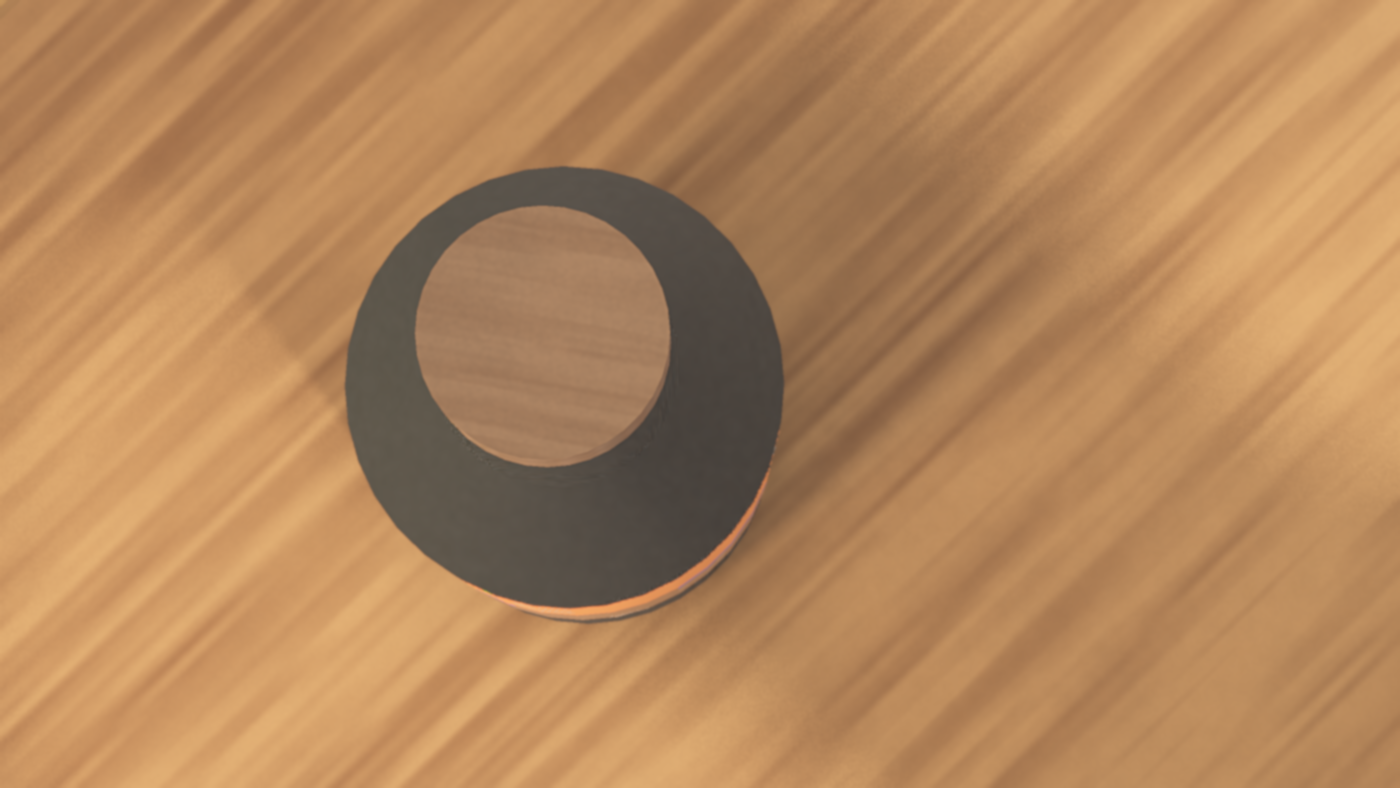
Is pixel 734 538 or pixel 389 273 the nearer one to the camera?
pixel 389 273

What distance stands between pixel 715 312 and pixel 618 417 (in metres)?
0.074

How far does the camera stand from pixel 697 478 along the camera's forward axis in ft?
2.172

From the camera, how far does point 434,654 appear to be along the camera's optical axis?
81.8 centimetres

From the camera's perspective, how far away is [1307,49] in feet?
2.706

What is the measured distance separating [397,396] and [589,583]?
0.126 ft

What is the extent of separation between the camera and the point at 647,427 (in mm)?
625

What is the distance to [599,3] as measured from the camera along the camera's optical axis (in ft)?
2.708

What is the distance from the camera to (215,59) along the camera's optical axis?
825 millimetres

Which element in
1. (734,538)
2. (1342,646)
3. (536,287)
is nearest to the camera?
(536,287)

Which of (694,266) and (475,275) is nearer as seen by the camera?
(475,275)

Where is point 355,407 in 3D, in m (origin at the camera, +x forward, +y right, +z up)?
(0.678, -0.047, -0.002)

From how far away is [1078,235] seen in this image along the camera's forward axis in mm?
823

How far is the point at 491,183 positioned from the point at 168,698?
0.167 meters

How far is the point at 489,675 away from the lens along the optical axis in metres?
0.818

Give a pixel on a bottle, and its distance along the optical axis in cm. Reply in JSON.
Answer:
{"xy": [567, 392], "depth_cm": 59.0}

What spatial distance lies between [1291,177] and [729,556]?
0.366 ft

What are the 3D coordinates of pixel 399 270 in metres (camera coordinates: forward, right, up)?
(0.674, -0.040, 0.017)
